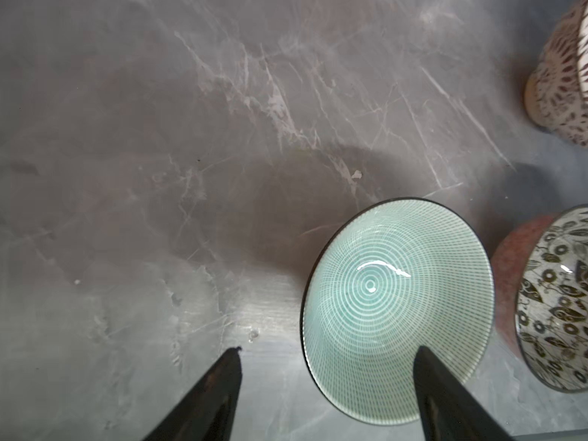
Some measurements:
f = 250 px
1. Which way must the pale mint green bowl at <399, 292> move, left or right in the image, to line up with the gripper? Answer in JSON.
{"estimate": "left"}
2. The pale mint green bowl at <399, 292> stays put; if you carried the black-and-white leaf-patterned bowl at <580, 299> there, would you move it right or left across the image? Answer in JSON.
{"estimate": "left"}
